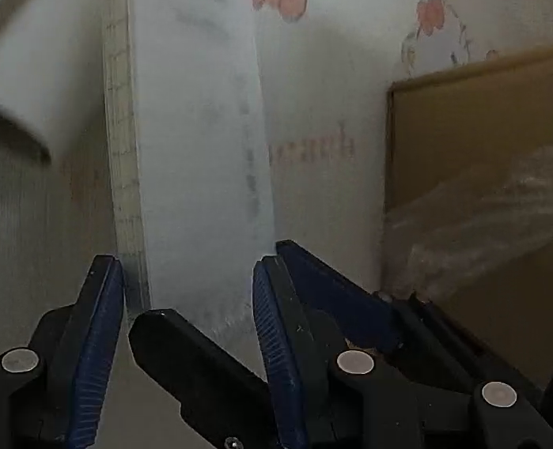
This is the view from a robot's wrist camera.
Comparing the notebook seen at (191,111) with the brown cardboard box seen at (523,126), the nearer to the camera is the notebook.
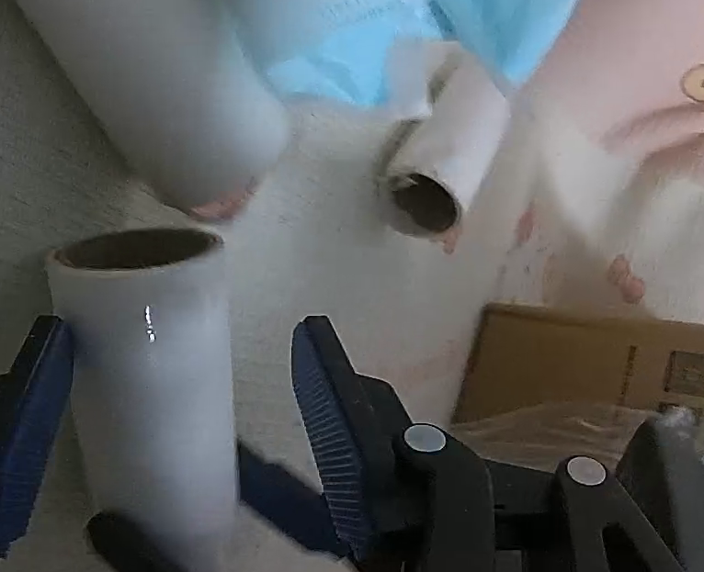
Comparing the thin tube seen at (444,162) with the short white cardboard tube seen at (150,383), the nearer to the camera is the short white cardboard tube.
